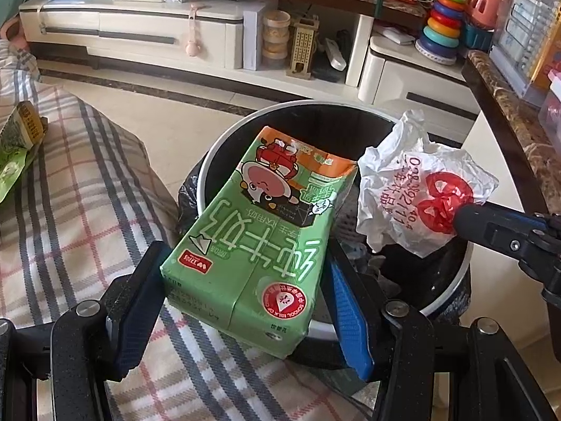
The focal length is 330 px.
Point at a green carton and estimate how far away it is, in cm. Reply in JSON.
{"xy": [244, 270], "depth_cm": 10.0}
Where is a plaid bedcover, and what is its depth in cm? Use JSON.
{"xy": [214, 419], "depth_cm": 13.1}
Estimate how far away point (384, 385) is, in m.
0.055
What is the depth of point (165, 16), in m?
1.042
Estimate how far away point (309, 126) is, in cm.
29.3
